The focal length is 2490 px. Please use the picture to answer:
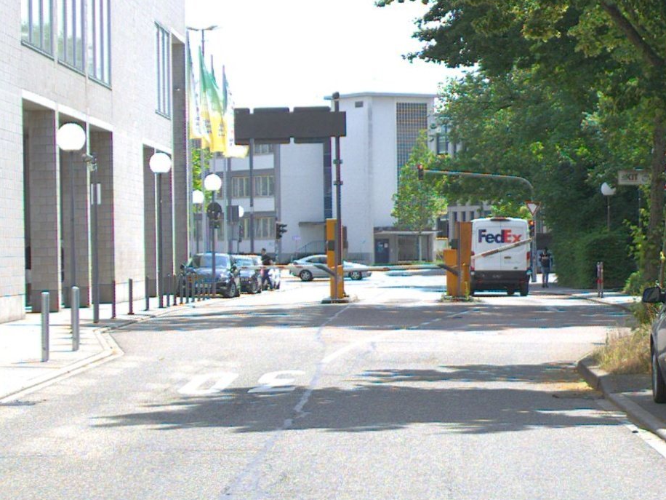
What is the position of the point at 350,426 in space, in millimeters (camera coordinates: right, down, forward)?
(151, 1479, 21054)

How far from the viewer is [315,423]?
70.4 ft

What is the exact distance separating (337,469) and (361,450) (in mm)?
1787

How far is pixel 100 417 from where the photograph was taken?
23143mm

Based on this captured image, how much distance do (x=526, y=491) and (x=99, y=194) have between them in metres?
49.8

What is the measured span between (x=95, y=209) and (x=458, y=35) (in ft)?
37.5

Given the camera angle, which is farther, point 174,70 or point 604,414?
point 174,70

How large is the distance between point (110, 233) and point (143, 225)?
22.6 feet

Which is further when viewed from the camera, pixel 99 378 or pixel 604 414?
pixel 99 378

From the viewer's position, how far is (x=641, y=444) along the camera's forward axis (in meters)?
19.2

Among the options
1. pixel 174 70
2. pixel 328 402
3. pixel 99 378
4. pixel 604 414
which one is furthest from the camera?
pixel 174 70

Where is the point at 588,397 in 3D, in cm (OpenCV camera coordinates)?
(263, 151, 2563)

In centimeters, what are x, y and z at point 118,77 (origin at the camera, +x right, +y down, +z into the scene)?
(-568, -452, 6623)

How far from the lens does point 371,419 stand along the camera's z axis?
22.0 m

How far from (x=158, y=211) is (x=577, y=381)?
4750 centimetres

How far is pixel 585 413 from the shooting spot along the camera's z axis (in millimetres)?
23006

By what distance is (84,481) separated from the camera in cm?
1635

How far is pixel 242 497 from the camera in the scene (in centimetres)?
1517

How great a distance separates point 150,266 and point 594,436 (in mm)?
53227

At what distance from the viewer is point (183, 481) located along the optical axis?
53.1ft

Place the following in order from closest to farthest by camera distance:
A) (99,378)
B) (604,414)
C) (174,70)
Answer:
(604,414), (99,378), (174,70)

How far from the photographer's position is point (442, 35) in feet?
193
